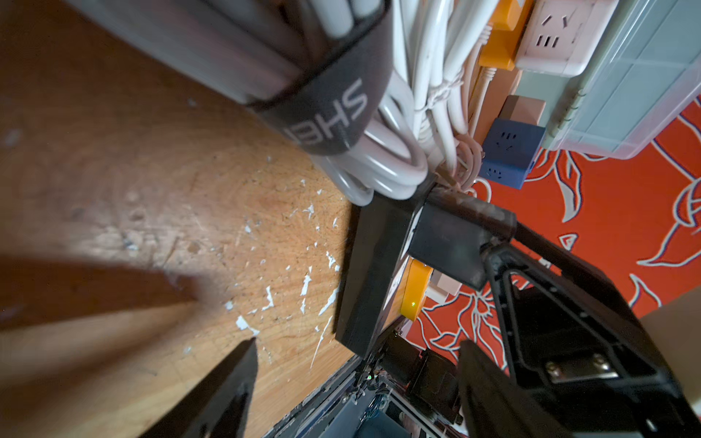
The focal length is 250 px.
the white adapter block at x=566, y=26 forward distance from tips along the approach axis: 19.3 cm
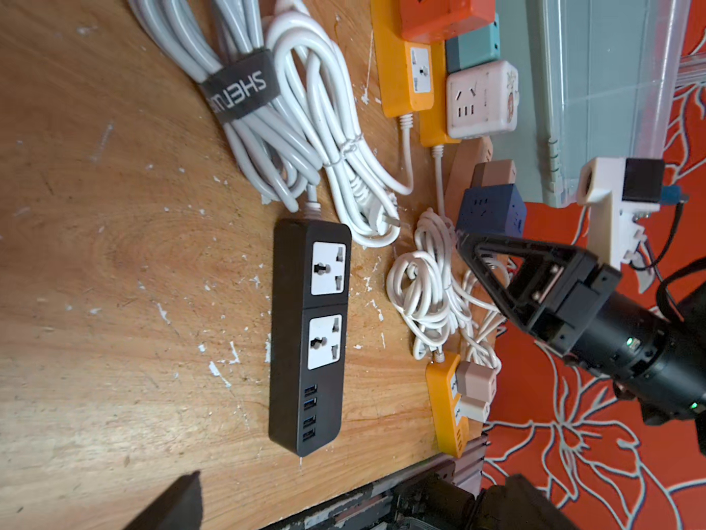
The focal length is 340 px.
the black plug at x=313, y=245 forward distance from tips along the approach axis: 15.4 cm
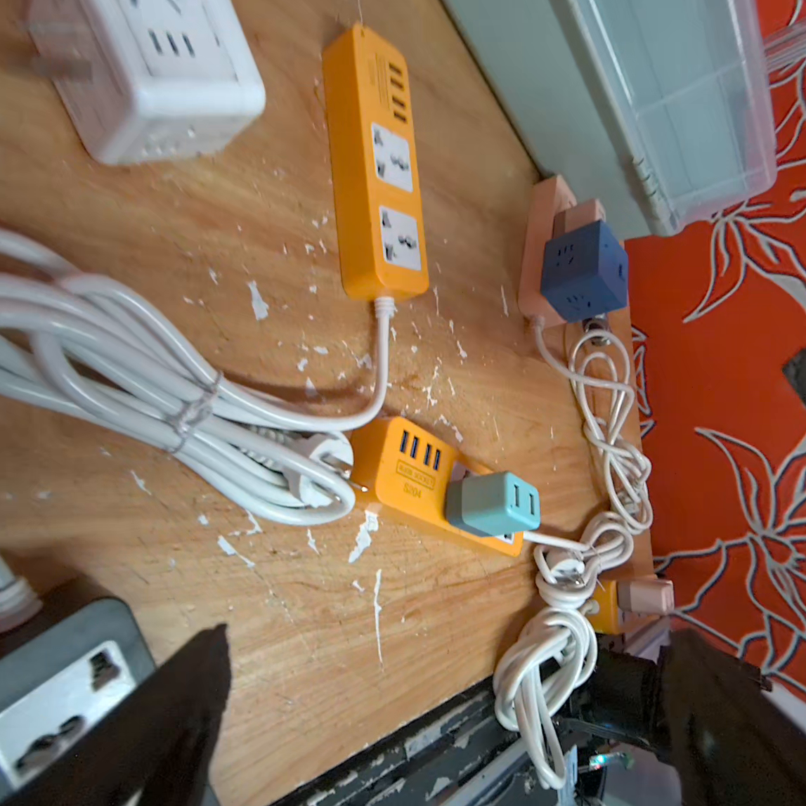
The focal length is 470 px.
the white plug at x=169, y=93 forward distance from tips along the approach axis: 13.5 cm
